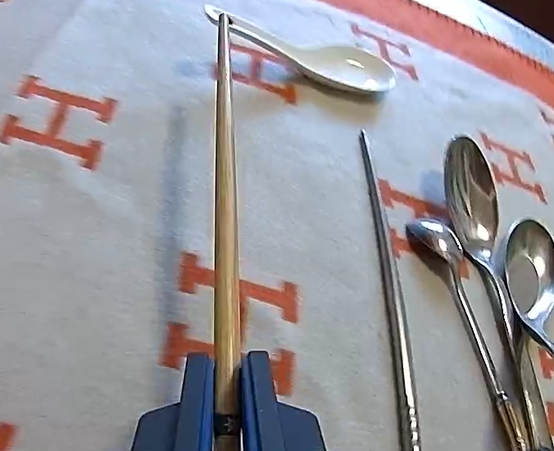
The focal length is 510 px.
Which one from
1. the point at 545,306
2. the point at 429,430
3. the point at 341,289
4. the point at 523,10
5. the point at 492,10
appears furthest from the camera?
the point at 523,10

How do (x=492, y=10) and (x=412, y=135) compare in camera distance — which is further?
(x=492, y=10)

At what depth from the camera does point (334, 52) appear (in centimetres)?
29.0

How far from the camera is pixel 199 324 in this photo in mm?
172

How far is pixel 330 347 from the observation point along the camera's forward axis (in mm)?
184

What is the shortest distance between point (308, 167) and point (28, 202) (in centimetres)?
12.6

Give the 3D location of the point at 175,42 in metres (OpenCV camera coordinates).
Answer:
(-0.054, -0.101, 0.260)

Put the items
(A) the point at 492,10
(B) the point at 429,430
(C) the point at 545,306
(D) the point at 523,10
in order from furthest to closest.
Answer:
(D) the point at 523,10, (A) the point at 492,10, (C) the point at 545,306, (B) the point at 429,430

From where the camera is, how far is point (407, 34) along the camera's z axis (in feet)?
1.19

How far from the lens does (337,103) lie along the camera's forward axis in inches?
10.74

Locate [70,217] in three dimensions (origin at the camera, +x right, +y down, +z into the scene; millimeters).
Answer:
(-77, -3, 178)

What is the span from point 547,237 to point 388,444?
15.7 cm

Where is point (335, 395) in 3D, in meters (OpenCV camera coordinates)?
(0.022, 0.061, 0.173)

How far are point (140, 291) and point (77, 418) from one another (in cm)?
5.1

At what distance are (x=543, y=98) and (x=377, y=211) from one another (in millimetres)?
271

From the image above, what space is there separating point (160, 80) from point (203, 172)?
0.06 m

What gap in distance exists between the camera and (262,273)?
0.19 metres

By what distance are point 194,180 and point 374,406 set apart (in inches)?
4.54

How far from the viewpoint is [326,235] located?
0.21 meters

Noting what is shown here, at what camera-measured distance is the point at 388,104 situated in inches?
11.42

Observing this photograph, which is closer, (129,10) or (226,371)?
(226,371)

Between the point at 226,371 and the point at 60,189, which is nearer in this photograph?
the point at 226,371

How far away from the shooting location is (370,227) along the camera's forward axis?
226 mm
